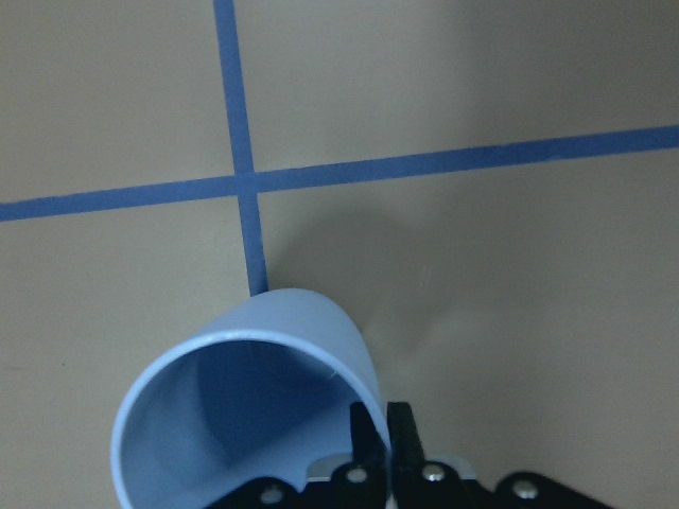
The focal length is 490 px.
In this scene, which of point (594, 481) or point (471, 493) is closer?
point (471, 493)

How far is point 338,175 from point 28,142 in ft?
0.525

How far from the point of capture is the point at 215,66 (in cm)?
23.4

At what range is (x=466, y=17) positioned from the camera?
0.219 meters

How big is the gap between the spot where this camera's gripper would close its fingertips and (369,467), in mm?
45

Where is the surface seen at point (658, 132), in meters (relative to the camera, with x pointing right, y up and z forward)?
(0.140, 0.055, 0.217)

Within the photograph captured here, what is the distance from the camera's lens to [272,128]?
235mm

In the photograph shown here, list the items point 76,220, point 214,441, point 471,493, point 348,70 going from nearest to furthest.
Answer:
1. point 471,493
2. point 214,441
3. point 348,70
4. point 76,220

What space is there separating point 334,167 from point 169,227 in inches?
3.51

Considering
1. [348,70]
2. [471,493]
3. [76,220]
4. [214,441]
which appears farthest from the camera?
[76,220]

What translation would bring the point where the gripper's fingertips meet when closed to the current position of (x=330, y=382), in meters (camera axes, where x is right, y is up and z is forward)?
(-0.018, -0.006, 0.087)

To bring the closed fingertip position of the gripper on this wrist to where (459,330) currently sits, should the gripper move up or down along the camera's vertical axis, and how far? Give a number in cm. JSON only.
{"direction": "up", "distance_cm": 2.2}

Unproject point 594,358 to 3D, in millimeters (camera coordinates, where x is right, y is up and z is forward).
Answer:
(120, -49, 234)

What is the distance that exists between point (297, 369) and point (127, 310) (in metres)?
0.094

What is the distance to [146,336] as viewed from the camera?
0.257 m

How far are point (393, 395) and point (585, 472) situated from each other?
102 mm

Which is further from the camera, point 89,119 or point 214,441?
point 89,119

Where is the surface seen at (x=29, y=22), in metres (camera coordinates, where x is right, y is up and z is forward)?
(-0.154, 0.115, 0.241)

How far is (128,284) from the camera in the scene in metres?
0.254

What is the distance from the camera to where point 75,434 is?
0.886ft

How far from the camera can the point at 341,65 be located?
22.8 cm

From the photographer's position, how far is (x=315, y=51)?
22.8 cm

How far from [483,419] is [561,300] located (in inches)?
2.75

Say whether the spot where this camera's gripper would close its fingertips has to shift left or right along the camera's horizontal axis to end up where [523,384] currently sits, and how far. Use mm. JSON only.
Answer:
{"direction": "right", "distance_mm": 76}

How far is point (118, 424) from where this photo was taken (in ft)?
0.475

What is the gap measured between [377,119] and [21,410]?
0.815 ft
